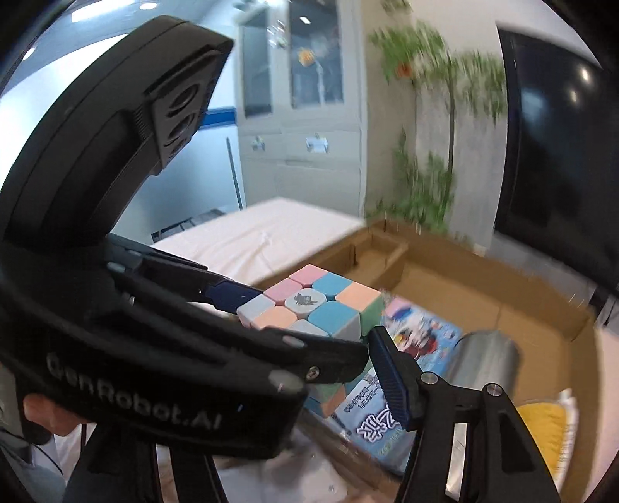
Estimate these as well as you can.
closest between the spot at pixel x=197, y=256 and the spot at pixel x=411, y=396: spot at pixel x=411, y=396
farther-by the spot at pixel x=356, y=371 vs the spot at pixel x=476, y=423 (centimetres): 4.4
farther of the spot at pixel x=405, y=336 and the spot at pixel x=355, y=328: spot at pixel x=405, y=336
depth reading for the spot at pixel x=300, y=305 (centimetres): 11.6
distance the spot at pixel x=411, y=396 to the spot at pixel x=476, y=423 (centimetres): 3.3
